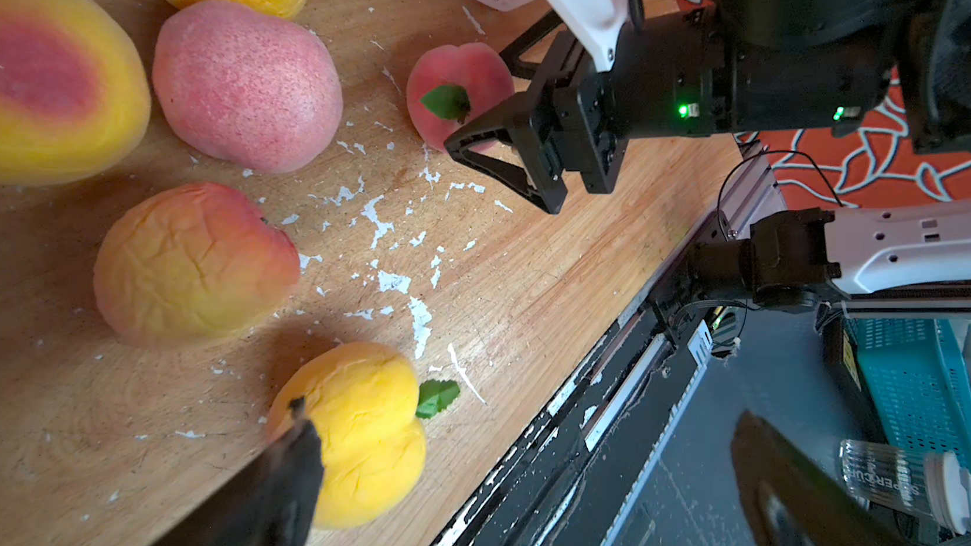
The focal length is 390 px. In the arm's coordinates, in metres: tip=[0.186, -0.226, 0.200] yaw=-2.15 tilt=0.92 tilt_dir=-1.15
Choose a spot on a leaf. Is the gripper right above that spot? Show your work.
Leaf: at (439, 392)
Spot straight below the gripper: (374, 387)
Offset right in the image ≈ 0.042 m
Offset up in the image ≈ -0.007 m
Image right, in the arm's axes = (cos(yaw), sin(yaw)) = (cos(-2.15), sin(-2.15)) = (-0.547, -0.837)
Image up, in the arm's axes = (-sin(yaw), cos(yaw)) = (0.837, -0.547)
Move = offset right × image right + offset up × image up = 0.042 × (-0.547, -0.837) + (-0.007) × (0.837, -0.547) = (-0.029, -0.031) m
New position = tip + move = (0.186, -0.226) + (-0.029, -0.031) = (0.157, -0.257) m
Distance to move = √((-0.029)² + (-0.031)²) = 0.042 m
Lined up (within 0.02 m)? 0.042 ≥ 0.02, so no
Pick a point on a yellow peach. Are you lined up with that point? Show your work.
Yellow peach: at (48, 104)
Spot straight below the gripper: (374, 387)
Offset right in the image ≈ -0.123 m
Offset up in the image ≈ 0.097 m
Image right, in the arm's axes = (cos(yaw), sin(yaw)) = (cos(-2.15), sin(-2.15)) = (-0.547, -0.837)
Image up, in the arm's axes = (-sin(yaw), cos(yaw)) = (0.837, -0.547)
Move = offset right × image right + offset up × image up = -0.123 × (-0.547, -0.837) + 0.097 × (0.837, -0.547) = (0.148, 0.050) m
New position = tip + move = (0.186, -0.226) + (0.148, 0.050) = (0.334, -0.176) m
Distance to move = √(0.148² + 0.050²) = 0.156 m
Lined up (within 0.02 m)? 0.156 ≥ 0.02, so no
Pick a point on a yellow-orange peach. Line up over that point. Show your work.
Yellow-orange peach: at (197, 270)
Spot straight below the gripper: (374, 387)
Offset right in the image ≈ -0.073 m
Offset up in the image ≈ 0.046 m
Image right, in the arm's axes = (cos(yaw), sin(yaw)) = (cos(-2.15), sin(-2.15)) = (-0.547, -0.837)
Image up, in the arm's axes = (-sin(yaw), cos(yaw)) = (0.837, -0.547)
Move = offset right × image right + offset up × image up = -0.073 × (-0.547, -0.837) + 0.046 × (0.837, -0.547) = (0.078, 0.036) m
New position = tip + move = (0.186, -0.226) + (0.078, 0.036) = (0.264, -0.190) m
Distance to move = √(0.078² + 0.036²) = 0.086 m
Lined up before moving (within 0.02 m)? 0.086 ≥ 0.02, so no
